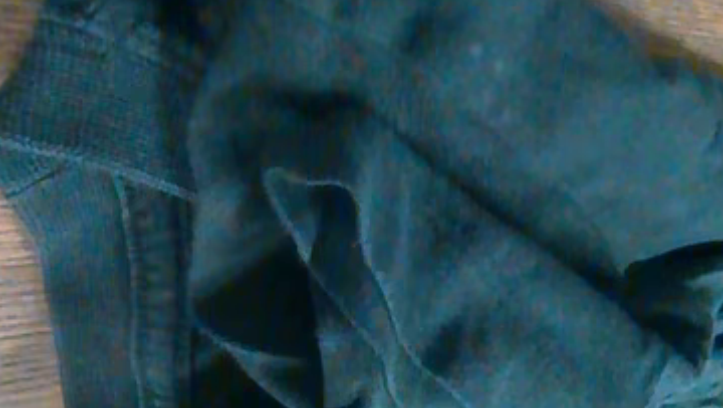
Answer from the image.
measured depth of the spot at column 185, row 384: 13.6 cm
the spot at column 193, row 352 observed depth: 13.4 cm
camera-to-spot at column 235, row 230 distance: 11.9 cm
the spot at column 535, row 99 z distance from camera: 13.6 cm
